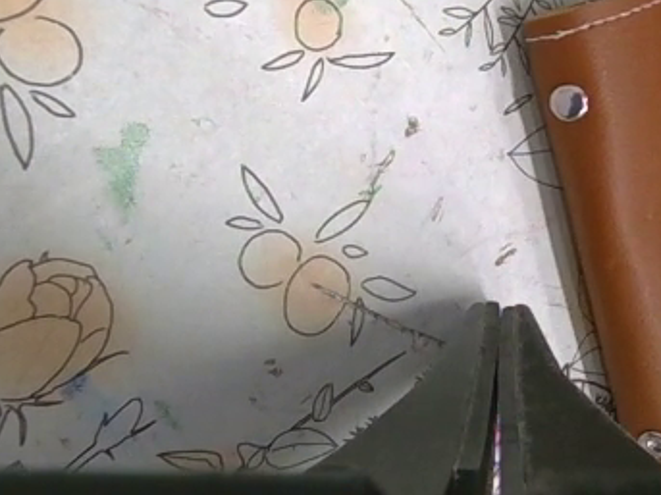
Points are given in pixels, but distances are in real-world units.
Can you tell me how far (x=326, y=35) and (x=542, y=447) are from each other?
7.4 cm

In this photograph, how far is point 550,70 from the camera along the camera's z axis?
14.2 cm

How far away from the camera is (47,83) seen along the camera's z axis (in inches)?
4.42

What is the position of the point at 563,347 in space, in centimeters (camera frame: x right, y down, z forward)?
(4.7, 2.0, 16.1)

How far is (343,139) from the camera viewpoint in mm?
133

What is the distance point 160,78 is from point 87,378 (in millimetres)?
41

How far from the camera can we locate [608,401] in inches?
6.65

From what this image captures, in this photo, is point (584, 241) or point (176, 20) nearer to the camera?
point (176, 20)

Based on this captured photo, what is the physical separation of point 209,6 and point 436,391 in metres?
0.062

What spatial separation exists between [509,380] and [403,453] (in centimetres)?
2.7

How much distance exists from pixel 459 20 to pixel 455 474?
0.089 m

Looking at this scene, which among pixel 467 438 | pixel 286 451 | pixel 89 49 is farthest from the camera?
pixel 286 451

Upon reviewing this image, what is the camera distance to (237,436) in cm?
13.0

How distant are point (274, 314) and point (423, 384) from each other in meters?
0.034

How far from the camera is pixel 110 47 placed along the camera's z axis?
11.5 centimetres

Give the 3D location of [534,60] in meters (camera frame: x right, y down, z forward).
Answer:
(0.036, -0.033, 0.143)

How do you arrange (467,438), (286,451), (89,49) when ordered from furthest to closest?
(286,451) > (89,49) > (467,438)

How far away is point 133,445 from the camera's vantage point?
0.402 feet

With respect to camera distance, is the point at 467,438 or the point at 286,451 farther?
the point at 286,451

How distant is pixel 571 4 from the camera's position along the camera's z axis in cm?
15.3

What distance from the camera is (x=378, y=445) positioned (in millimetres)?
85

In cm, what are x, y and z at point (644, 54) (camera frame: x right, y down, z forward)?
(5.7, -3.5, 14.3)

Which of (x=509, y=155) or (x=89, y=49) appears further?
(x=509, y=155)
